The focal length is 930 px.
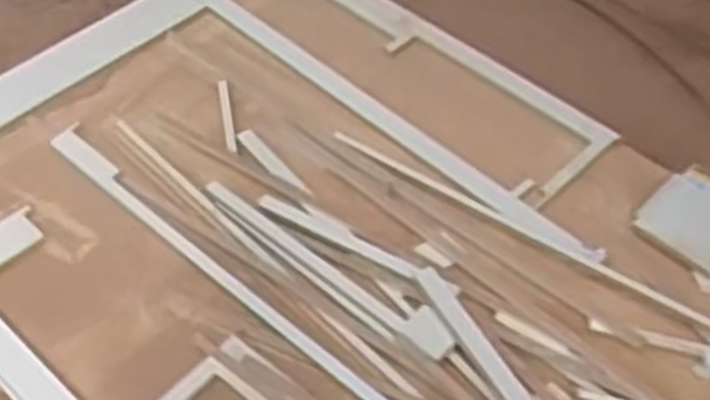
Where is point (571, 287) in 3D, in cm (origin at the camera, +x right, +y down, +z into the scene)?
(38.3, 15.5, 162.5)

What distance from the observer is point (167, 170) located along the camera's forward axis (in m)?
1.813

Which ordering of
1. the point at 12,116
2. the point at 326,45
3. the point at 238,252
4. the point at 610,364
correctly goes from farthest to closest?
the point at 326,45, the point at 12,116, the point at 238,252, the point at 610,364

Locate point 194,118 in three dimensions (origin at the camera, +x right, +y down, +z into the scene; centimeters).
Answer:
(-32.4, -16.5, 190.6)

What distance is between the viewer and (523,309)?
1.594 meters

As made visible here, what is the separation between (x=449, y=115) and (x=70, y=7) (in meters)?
0.984

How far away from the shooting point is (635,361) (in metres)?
1.530

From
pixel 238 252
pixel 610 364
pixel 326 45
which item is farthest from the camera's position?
pixel 326 45

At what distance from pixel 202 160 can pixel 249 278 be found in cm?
29.6

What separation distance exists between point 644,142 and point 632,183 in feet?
1.261

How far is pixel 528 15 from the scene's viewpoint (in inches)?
92.36

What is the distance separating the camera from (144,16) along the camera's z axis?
209.1 cm

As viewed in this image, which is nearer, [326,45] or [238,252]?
[238,252]

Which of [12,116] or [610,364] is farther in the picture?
[12,116]

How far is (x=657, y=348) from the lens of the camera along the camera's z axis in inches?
60.57

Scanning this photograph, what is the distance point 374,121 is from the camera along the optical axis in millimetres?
1918

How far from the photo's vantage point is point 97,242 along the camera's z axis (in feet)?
5.589

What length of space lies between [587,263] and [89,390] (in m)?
0.879

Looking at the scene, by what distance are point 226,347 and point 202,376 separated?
0.226 ft

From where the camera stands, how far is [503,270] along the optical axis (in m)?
1.658

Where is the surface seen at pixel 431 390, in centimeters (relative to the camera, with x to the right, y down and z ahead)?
(12.5, 31.2, 150.9)

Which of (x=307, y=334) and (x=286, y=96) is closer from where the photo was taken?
(x=307, y=334)

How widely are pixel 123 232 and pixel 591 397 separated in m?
0.881
